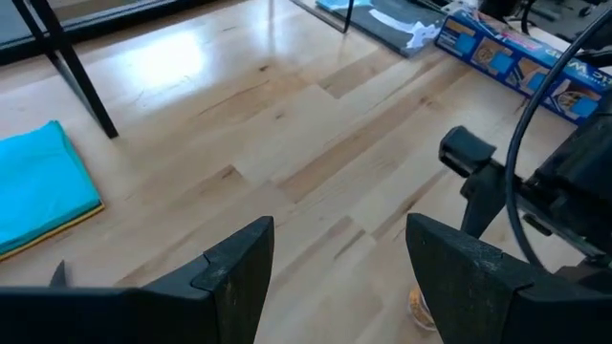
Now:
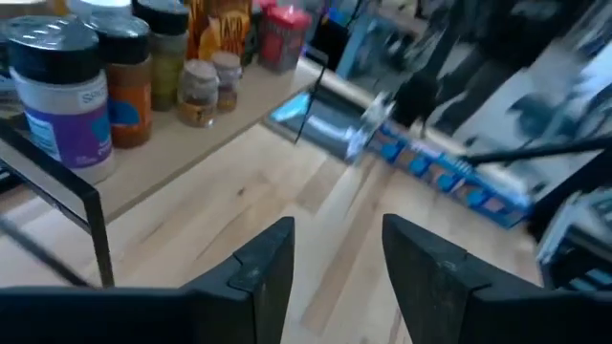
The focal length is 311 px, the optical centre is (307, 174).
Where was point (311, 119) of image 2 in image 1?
[371, 12]
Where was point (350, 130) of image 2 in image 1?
[419, 25]
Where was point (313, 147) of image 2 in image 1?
[364, 37]
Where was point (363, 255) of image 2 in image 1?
[385, 145]
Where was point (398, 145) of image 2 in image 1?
[476, 36]
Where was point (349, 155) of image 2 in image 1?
[408, 47]
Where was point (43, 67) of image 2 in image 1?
out of view
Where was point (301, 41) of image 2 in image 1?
out of view
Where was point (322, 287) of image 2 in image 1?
[320, 163]
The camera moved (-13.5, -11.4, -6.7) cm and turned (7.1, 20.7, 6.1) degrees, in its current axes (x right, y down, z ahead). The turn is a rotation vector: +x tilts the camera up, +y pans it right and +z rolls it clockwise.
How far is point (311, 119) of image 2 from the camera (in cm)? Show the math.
Same point in image 1: (371, 12)
Lens distortion: small
With the camera's turn undone = (371, 12) rotated by (-7.1, -20.7, -6.1) degrees = (242, 59)
Disparity in x = 242 - 311 = -69 px
Pixels from centre = 242 - 307 = -65 px
Depth = (focal length × move right - pixels from centre × move ahead) / disparity = (311 × (-13.5) - (-65) × (-6.7)) / (-69) = (-4198.5 - 435.5) / (-69) = -4634 / (-69) = 67.2 cm
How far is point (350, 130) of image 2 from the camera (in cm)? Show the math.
Same point in image 1: (419, 25)
Lens distortion: small
With the camera's turn undone = (419, 25) rotated by (-7.1, -20.7, -6.1) degrees = (287, 72)
Disparity in x = 287 - 350 = -63 px
Pixels from centre = 287 - 307 = -20 px
Depth = (focal length × move right - pixels from centre × move ahead) / disparity = (311 × (-13.5) - (-20) × (-6.7)) / (-63) = (-4198.5 - 134) / (-63) = -4332.5 / (-63) = 68.8 cm
